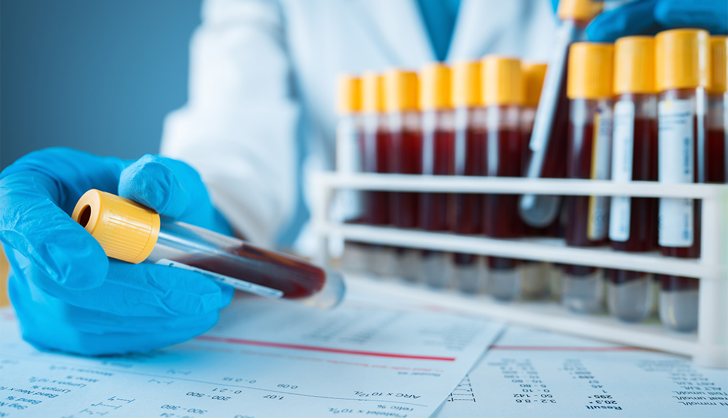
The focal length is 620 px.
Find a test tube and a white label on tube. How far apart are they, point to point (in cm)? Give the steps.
Test tube: at (681, 162), depth ~ 20.9 cm
White label on tube: at (676, 170), depth ~ 21.0 cm
Offset across the image ~ 0.3 cm
Depth offset = 21.0 - 20.9 = 0.1 cm
Total distance = sqrt(offset across the image**2 + depth offset**2) = sqrt(0.3**2 + 0.1**2) = 0.3 cm
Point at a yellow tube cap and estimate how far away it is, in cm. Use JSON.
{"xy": [118, 224], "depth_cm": 17.4}
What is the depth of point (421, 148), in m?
0.295
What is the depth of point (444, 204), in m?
0.290
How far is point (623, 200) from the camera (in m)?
0.224
